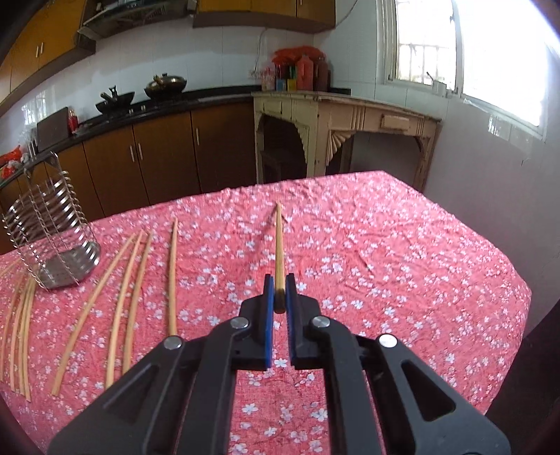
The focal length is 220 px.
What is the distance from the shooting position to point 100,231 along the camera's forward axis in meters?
0.283

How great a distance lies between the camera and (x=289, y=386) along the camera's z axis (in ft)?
0.447

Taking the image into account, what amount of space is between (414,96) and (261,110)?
2.996 feet

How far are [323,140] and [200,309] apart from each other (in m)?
0.640

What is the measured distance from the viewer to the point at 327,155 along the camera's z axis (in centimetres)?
70.7

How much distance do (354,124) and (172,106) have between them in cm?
108.5

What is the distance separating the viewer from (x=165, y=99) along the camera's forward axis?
3.778ft

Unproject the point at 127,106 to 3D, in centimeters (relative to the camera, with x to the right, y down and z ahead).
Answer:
(-105.4, -83.8, 104.8)

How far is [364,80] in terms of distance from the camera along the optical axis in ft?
3.995

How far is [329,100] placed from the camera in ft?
1.906

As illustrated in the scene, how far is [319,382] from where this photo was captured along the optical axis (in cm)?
13.8

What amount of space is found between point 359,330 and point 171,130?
135.8 cm

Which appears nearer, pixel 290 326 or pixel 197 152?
pixel 290 326

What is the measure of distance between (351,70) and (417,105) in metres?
0.676

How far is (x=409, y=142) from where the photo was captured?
1.074 meters

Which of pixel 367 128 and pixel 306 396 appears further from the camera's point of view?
pixel 367 128

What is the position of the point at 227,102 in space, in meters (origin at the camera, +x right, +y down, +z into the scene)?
(-0.319, -0.765, 1.146)

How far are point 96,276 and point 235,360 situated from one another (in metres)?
0.271

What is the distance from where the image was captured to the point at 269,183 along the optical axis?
1.283 meters

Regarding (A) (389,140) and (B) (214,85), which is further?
(B) (214,85)

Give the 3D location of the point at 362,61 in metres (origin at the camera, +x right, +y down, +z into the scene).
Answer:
(0.603, -1.215, 1.155)

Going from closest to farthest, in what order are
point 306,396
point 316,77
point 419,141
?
1. point 306,396
2. point 419,141
3. point 316,77

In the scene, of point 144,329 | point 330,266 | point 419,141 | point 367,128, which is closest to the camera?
point 144,329
